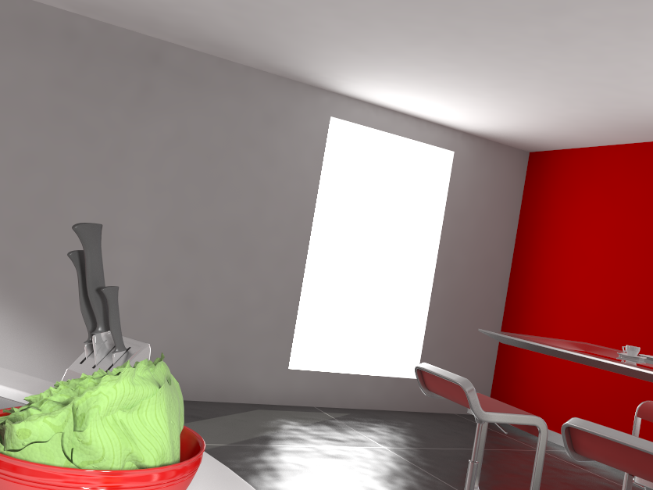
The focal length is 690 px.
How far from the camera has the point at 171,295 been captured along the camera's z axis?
17.0 feet

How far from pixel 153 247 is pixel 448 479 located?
8.60 feet

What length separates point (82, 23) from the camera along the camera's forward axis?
15.8 feet

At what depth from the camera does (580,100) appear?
15.6 feet

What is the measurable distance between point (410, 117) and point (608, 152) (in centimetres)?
173

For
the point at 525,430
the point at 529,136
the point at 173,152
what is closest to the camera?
the point at 525,430

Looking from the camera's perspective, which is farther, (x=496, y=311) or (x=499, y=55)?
(x=496, y=311)

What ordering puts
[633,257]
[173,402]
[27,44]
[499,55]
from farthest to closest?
[633,257] → [27,44] → [499,55] → [173,402]

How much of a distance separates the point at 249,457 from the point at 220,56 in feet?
9.58

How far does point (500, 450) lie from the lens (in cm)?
529

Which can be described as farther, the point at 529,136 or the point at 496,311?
the point at 496,311

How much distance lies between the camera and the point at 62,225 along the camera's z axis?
190 inches

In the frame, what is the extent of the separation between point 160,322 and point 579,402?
3.48 meters

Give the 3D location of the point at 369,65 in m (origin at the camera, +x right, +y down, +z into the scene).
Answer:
(0.30, -1.24, 4.79)

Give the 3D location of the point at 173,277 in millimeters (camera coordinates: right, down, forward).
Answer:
(-1135, 244, 5188)

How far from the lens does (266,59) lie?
508cm

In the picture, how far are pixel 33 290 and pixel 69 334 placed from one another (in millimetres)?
393

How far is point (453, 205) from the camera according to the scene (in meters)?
6.35

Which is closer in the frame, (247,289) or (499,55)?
(499,55)

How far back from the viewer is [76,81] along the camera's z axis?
4805mm

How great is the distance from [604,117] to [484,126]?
1144 mm

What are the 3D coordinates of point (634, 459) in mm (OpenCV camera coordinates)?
(904, 630, 2004)

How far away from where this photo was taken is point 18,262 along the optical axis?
4703 mm
